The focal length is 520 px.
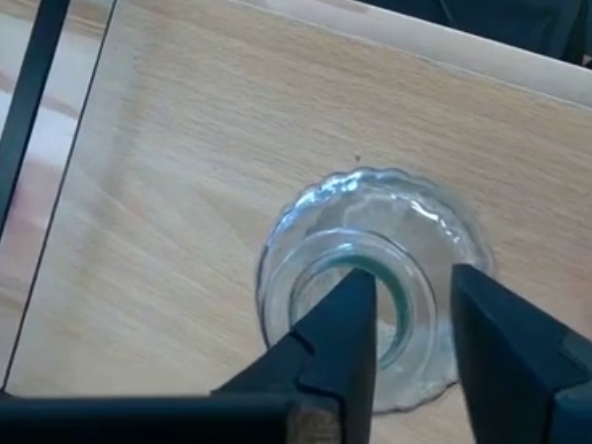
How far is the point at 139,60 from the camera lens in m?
0.223

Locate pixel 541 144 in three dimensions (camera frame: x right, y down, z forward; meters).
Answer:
(0.086, -0.027, 0.172)

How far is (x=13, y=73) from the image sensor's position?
1.424 ft

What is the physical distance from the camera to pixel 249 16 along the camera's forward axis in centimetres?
20.6

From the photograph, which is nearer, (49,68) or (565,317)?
(565,317)

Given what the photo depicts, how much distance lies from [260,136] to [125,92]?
0.063 metres

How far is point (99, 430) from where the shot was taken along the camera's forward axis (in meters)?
0.038

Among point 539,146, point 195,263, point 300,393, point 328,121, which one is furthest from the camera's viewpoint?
point 195,263

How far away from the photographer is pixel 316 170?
202 millimetres

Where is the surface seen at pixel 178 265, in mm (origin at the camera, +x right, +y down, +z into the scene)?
(-47, 18, 224)

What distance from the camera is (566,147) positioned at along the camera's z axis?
17.0 cm

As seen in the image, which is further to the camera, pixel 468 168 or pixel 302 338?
pixel 468 168

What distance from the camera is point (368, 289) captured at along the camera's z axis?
0.090 meters

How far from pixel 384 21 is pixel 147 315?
0.227 metres

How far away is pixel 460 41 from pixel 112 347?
0.844ft

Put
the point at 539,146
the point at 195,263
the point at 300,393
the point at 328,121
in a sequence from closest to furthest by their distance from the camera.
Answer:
the point at 300,393 → the point at 539,146 → the point at 328,121 → the point at 195,263

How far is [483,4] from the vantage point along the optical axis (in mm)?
631

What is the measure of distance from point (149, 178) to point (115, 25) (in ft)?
0.216

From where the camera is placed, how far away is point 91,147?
234 millimetres

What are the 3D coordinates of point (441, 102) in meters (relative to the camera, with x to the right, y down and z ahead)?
(0.053, -0.043, 0.183)

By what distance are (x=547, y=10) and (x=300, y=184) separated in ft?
1.860

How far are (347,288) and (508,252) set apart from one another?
4.34 inches

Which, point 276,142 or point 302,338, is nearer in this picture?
point 302,338
